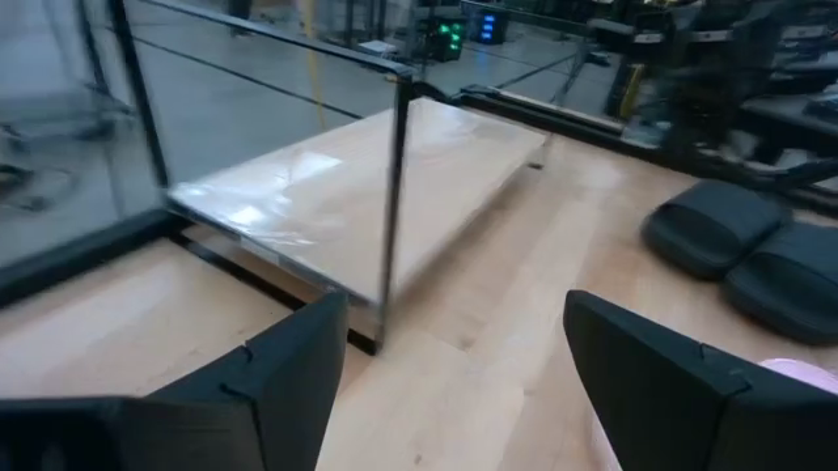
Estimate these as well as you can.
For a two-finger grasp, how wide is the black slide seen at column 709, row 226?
About 0.087 m across.
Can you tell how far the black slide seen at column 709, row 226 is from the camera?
Roughly 0.412 m.
